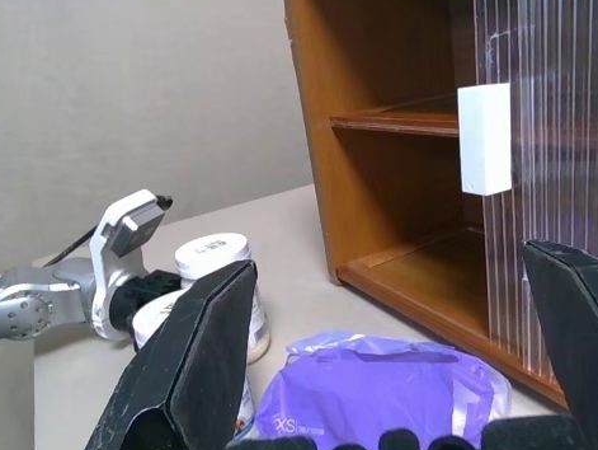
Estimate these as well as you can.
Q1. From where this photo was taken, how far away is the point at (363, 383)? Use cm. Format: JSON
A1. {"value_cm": 22.4}

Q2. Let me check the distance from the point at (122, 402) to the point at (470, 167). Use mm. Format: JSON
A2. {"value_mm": 252}

